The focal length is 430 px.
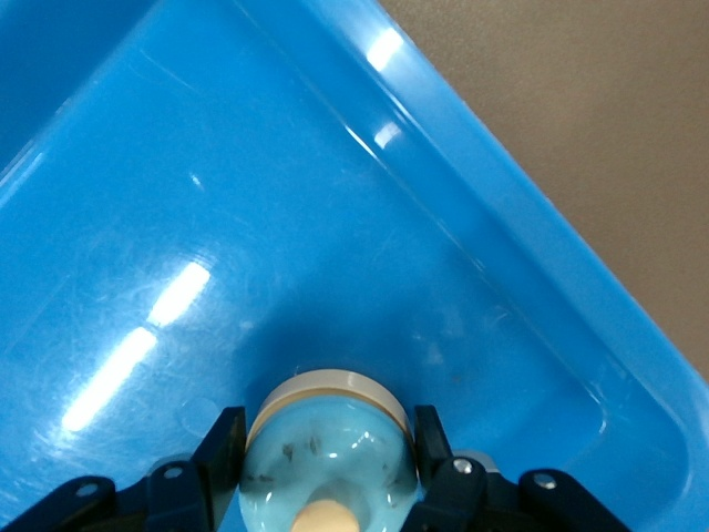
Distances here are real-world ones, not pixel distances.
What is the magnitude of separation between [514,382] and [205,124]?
5.62 inches

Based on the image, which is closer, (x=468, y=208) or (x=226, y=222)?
(x=468, y=208)

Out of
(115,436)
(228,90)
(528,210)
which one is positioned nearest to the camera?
(528,210)

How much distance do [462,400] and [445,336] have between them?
2.6cm

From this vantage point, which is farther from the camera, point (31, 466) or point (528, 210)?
point (31, 466)

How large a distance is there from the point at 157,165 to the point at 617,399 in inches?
6.97

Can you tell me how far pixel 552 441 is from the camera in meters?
0.161

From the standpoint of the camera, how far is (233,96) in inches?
5.60

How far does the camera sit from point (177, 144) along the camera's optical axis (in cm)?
14.5

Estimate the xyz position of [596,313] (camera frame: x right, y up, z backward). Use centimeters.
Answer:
(7.0, -1.3, -12.4)

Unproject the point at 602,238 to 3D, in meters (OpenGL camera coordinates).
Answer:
(0.088, 0.010, -0.152)

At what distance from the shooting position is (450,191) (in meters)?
0.127

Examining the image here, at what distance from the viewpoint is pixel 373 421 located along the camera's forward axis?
0.135 m

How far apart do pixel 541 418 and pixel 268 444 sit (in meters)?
0.100

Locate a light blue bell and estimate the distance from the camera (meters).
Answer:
(330,460), 0.127 meters

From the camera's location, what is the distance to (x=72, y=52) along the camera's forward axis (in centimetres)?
13.1

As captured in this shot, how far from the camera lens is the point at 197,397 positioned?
160 millimetres

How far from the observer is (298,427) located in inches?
5.18

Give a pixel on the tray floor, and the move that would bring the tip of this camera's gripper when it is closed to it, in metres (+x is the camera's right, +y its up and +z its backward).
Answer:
(223, 255), offset (-0.036, 0.064, 0.012)
